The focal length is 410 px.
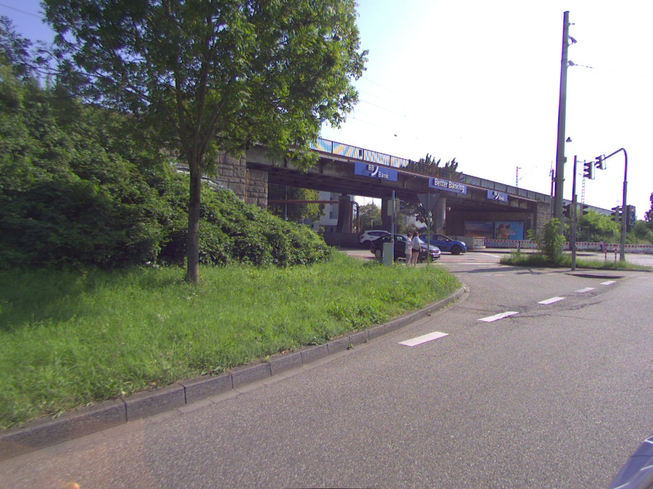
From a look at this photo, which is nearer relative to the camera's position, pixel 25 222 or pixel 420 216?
pixel 25 222

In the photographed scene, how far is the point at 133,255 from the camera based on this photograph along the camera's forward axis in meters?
9.08

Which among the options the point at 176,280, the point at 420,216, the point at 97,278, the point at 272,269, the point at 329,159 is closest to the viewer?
the point at 97,278

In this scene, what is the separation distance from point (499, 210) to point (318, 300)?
5178 centimetres

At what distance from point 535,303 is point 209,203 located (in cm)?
1038

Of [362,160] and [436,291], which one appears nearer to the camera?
[436,291]

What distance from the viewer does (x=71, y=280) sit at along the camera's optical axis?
7.30 metres

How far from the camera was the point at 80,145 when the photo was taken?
1263 cm

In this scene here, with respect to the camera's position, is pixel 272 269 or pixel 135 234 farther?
pixel 272 269

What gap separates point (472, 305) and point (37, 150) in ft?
39.2

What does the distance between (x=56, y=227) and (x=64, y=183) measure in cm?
165

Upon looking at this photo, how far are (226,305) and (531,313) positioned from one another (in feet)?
19.5

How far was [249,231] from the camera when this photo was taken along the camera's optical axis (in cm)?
1225

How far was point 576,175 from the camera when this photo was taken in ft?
165

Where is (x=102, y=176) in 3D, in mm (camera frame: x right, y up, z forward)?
(-6282, 1842, 11438)

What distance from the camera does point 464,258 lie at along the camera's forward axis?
2385 cm

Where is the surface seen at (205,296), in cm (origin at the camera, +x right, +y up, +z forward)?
(-226, -94, 764)

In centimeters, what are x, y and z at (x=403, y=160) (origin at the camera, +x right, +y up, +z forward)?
(637, 670, 3333)

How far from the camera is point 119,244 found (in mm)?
9255

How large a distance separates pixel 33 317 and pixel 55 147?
7.96 m

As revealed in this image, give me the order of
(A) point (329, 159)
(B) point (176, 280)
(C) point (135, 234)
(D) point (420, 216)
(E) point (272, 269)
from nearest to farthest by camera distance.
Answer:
(B) point (176, 280), (C) point (135, 234), (E) point (272, 269), (A) point (329, 159), (D) point (420, 216)

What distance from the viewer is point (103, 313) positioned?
5768mm

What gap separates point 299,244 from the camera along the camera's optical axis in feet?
43.2
